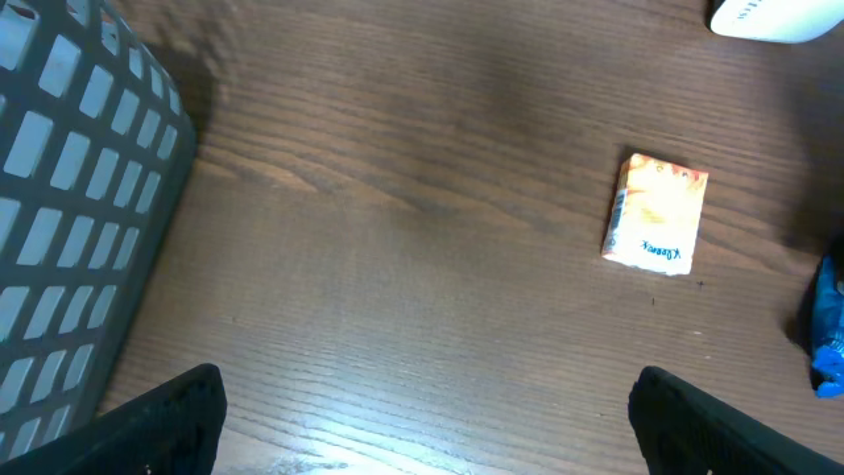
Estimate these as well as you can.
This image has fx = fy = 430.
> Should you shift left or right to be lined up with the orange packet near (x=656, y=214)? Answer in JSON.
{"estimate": "right"}
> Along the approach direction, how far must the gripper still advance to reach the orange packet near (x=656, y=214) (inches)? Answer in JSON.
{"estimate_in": 7.9}
